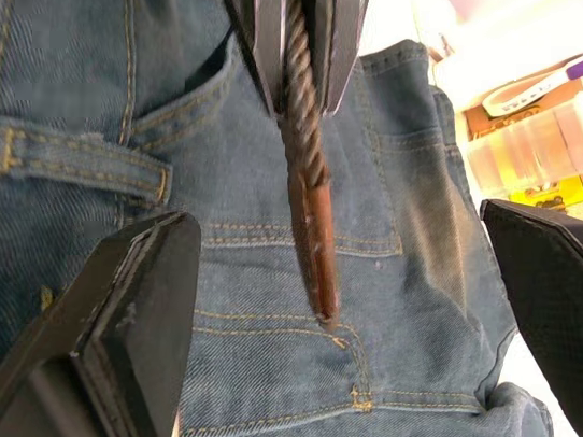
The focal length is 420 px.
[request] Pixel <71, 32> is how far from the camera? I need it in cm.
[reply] about 13.2 cm
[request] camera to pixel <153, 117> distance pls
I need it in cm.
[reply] about 14.9 cm
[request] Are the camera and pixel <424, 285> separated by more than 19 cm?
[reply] yes
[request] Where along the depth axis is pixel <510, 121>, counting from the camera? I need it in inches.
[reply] about 17.7 in
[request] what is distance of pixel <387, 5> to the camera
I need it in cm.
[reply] about 42.5 cm
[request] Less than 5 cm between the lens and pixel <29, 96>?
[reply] no
